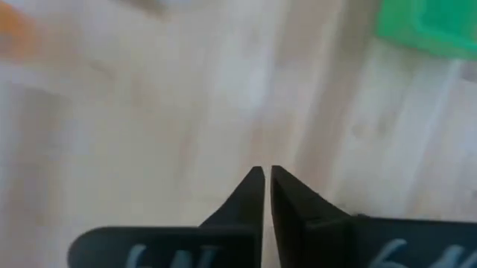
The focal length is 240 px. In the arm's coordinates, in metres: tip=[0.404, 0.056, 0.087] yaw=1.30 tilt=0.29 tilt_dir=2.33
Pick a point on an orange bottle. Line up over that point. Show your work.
Orange bottle: at (17, 32)
Going straight down, the gripper lands at: (238, 147)
Error right in the image ≈ -0.147 m
Error up in the image ≈ 0.082 m
Image right, in the arm's axes = (cos(yaw), sin(yaw)) = (cos(1.30), sin(1.30)) = (0.267, 0.964)
Image up, in the arm's axes = (-sin(yaw), cos(yaw)) = (-0.964, 0.267)
Move = error right × image right + error up × image up = -0.147 × (0.267, 0.964) + 0.082 × (-0.964, 0.267) = (-0.118, -0.120) m
New position = tip + move = (0.404, 0.056) + (-0.118, -0.120) = (0.286, -0.064) m
Distance to move = √((-0.118)² + (-0.120)²) = 0.168 m
Lined up already (within 0.02 m)? 0.168 ≥ 0.02, so no
